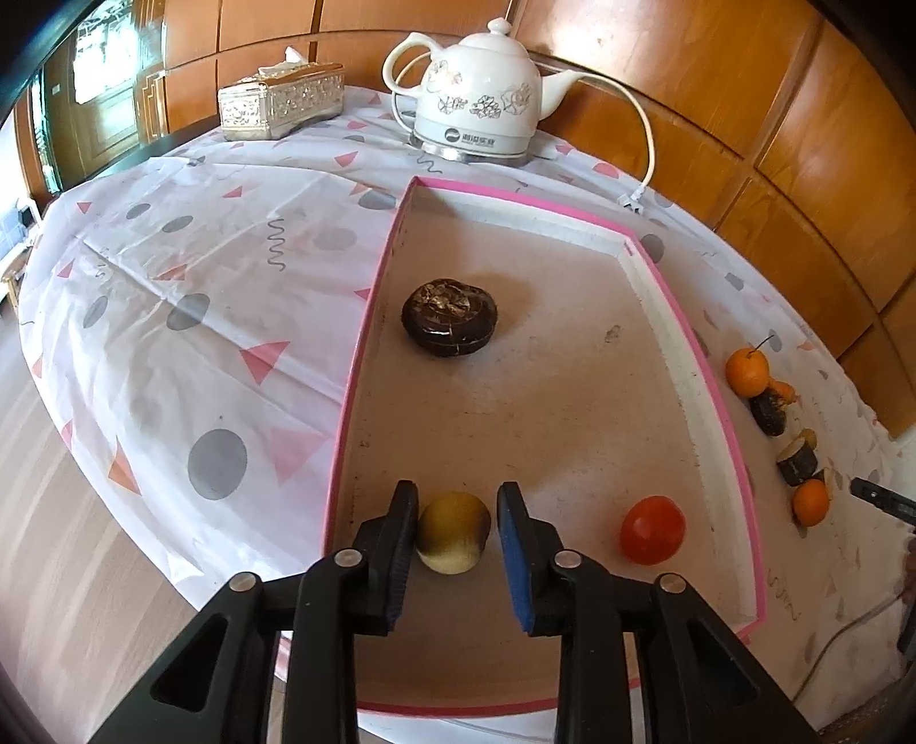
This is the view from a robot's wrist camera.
Prompt: To fix the centring error on the orange near column 745, row 368, should the camera be rotated right or left?
Response: right

Prompt: If the robot visits the orange near column 745, row 368 first and then the little tan-yellow fruit near column 453, row 528, which way does it travel between them, right or left?
Response: left

Prompt: If you crop this photo a little at a time from the top edge, which of the orange near column 745, row 368 or the little tan-yellow fruit near column 453, row 528 gets cut off first?
Response: the orange

